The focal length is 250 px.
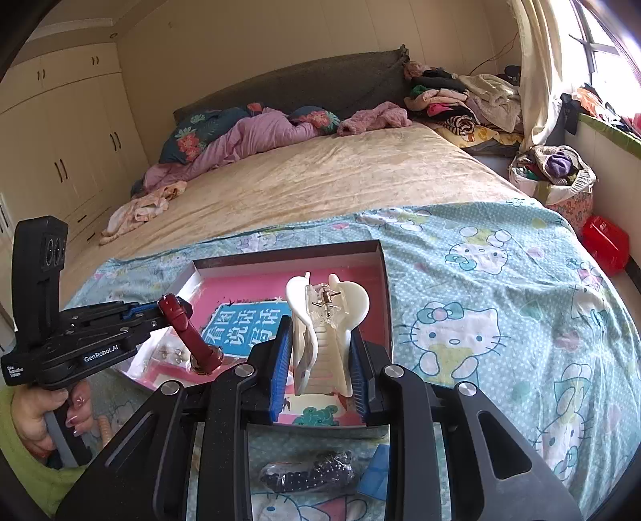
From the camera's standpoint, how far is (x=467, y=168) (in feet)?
1.81

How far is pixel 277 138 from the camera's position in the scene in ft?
4.32

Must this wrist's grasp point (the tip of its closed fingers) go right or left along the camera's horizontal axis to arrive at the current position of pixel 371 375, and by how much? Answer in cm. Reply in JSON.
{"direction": "right", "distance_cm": 1.7}

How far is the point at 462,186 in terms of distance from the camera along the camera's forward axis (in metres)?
0.47

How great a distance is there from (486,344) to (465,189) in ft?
1.30

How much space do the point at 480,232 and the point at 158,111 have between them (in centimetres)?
301.1

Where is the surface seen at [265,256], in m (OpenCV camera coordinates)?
(-0.076, -0.010, 0.348)

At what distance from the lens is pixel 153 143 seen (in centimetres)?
213.7

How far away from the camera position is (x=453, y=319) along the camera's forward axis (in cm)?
21.7

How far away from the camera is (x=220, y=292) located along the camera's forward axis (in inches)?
13.61

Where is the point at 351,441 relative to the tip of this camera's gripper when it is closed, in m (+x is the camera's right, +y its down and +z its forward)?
(0.026, 0.105, 0.028)

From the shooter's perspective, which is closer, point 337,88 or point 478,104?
point 478,104

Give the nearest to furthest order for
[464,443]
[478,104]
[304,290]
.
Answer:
1. [464,443]
2. [304,290]
3. [478,104]

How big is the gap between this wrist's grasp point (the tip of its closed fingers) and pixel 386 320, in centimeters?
11.2

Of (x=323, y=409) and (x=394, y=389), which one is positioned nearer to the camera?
(x=394, y=389)

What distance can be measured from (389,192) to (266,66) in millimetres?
2057

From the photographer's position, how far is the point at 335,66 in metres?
1.48

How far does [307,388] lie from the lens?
0.10 meters

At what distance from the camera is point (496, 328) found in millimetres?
191

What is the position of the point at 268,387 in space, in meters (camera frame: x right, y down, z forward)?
(-0.016, 0.041, 0.073)

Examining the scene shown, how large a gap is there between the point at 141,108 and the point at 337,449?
3.26 metres

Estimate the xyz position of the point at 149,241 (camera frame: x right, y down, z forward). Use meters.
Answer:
(-0.517, -0.067, 0.624)

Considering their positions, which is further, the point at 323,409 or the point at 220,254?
the point at 220,254

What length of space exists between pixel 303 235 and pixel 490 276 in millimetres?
302

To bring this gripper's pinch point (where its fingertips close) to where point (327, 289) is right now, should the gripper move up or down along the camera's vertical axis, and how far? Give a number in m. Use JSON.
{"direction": "up", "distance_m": 0.024}

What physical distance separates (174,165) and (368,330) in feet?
5.00

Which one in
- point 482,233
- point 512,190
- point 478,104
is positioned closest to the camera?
point 482,233
